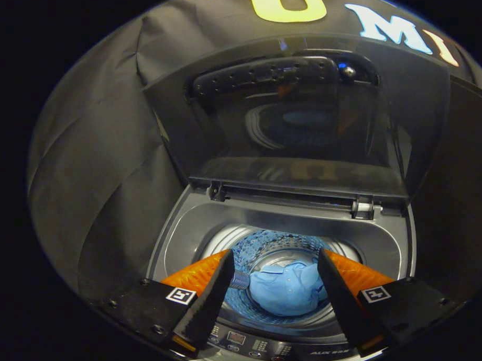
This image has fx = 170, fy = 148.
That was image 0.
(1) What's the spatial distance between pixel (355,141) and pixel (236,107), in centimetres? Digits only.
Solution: 15.4
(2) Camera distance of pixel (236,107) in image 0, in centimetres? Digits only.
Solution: 19.6
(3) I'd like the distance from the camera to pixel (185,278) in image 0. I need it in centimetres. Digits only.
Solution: 9.3
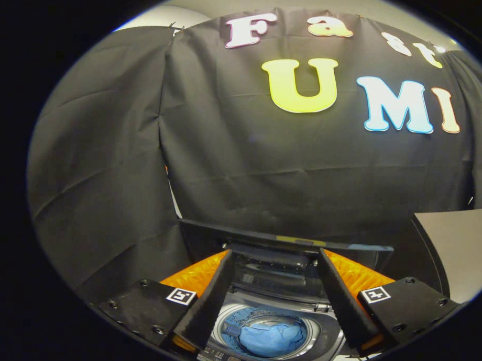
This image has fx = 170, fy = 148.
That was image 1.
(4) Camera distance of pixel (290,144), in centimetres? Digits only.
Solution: 67.1
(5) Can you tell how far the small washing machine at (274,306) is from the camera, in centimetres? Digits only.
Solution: 30.2
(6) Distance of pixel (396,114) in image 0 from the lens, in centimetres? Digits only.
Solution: 11.1
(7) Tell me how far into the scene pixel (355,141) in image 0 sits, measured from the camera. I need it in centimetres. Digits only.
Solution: 16.7
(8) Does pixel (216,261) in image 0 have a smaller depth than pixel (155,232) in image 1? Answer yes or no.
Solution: Yes
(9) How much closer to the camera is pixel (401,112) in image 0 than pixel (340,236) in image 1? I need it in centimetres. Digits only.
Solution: 59.5
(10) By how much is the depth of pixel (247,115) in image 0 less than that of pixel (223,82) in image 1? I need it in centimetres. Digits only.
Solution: 43.3
